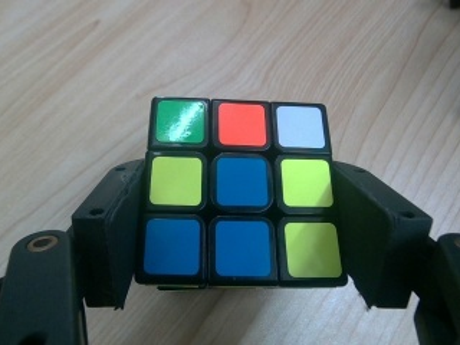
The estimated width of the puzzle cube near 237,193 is 0.053 m.
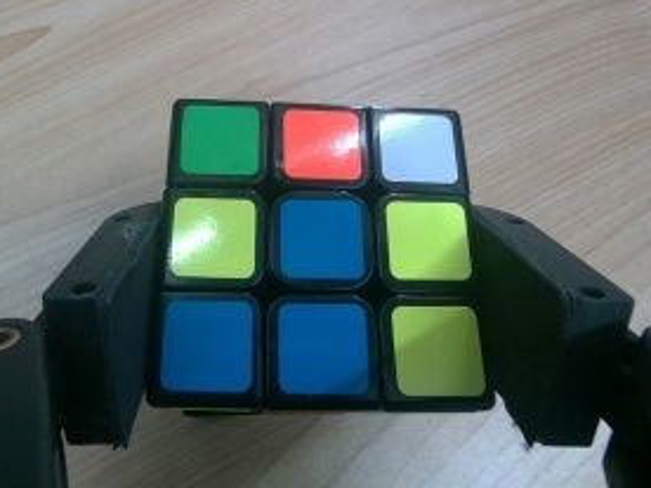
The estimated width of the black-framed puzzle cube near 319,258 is 0.053 m.
